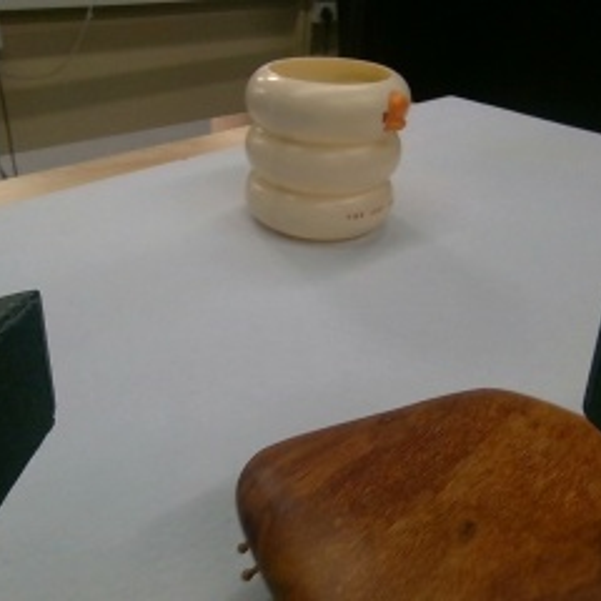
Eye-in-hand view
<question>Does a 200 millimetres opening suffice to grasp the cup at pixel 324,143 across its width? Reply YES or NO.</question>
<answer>YES</answer>
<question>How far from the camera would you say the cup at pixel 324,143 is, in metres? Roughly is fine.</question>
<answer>approximately 0.32 metres</answer>
